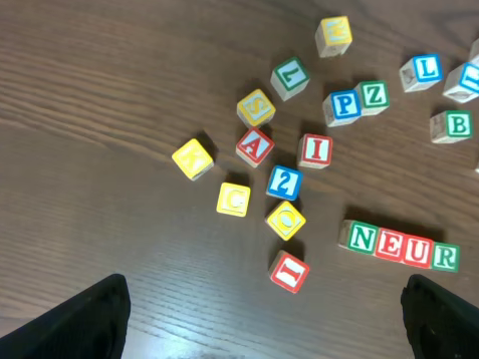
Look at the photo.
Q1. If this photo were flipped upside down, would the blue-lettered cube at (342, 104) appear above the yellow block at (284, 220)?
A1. No.

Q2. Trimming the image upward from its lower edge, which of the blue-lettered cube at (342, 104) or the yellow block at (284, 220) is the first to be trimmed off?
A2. The yellow block.

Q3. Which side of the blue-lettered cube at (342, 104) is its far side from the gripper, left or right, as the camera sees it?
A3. Right.

